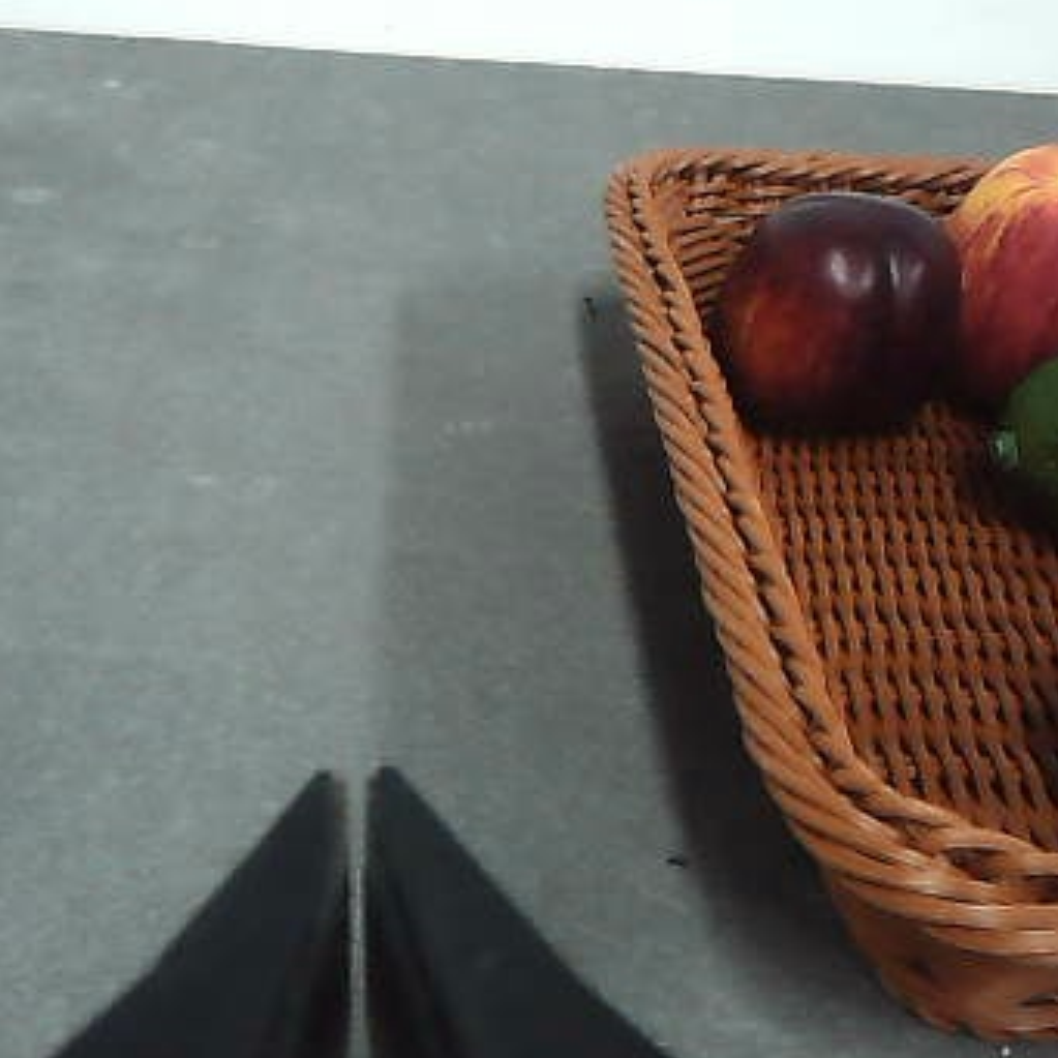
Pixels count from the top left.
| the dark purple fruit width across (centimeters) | 6.0 |
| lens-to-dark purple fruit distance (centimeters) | 35.8 |
